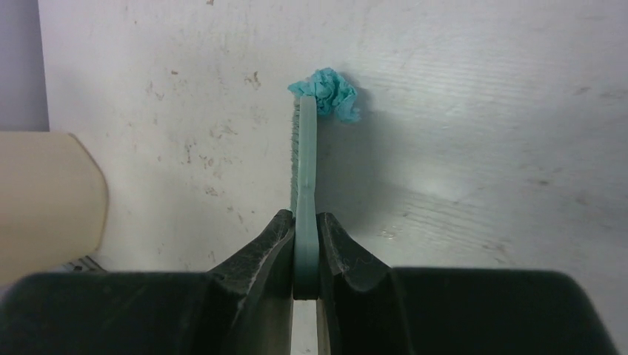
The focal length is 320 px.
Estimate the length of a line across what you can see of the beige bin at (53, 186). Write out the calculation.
Actual size ≈ 21.2 cm
Edges: (53, 132), (53, 266)
Size in pixels = 266 - 132 = 134 px
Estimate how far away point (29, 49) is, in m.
0.573
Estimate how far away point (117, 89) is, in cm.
43.7
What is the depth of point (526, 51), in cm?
18.0
